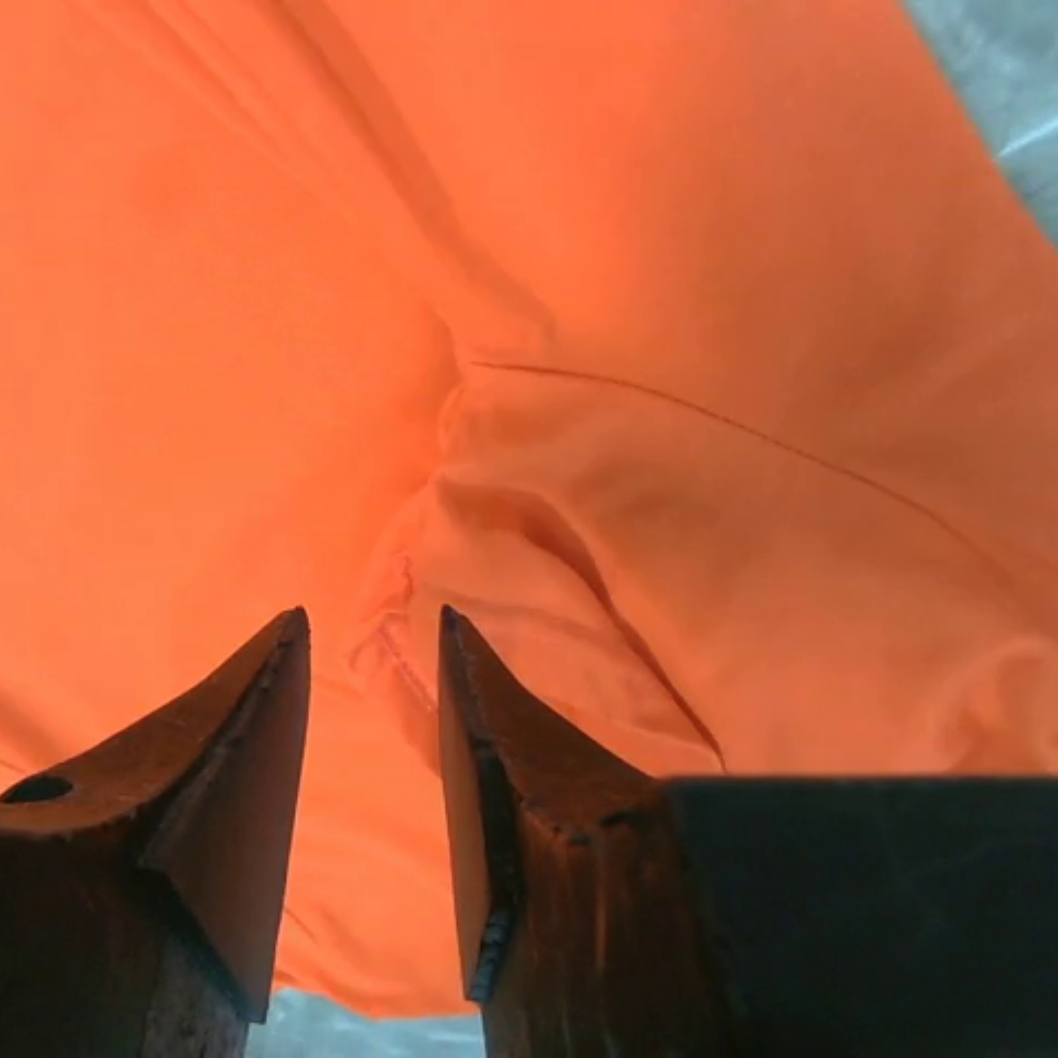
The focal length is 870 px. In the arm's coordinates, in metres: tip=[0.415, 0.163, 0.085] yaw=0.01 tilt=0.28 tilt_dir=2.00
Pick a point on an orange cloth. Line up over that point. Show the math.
Orange cloth: at (87, 307)
Going straight down, the gripper lands at: (416, 430)
Gap right in the image ≈ -0.076 m
Gap up in the image ≈ 0.028 m
Image right, in the arm's axes = (cos(yaw), sin(yaw)) = (cos(0.01), sin(0.01)) = (1.000, 0.010)
Image up, in the arm's axes = (-sin(yaw), cos(yaw)) = (-0.010, 1.000)
Move = gap right · image right + gap up · image up = -0.076 · (1.000, 0.010) + 0.028 · (-0.010, 1.000) = (-0.076, 0.027) m
New position = tip + move = (0.415, 0.163) + (-0.076, 0.027) = (0.339, 0.190) m
Distance to move = √((-0.076)² + 0.027²) = 0.081 m
Lined up before the move (within 0.02 m)? 0.081 ≥ 0.02, so no
